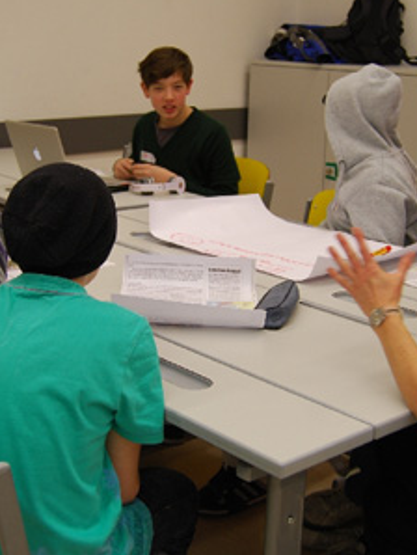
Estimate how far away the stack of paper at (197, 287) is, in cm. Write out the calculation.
Edges: (112, 301), (263, 310)
Real size ≈ 31.4 cm
Size in pixels = √((263 - 112)² + (310 - 301)²) = 151 px
Focal length ≈ 850 px
Distance = focal length · real size / size in pixels = 850 · 31.4 / 151 = 176.8 cm
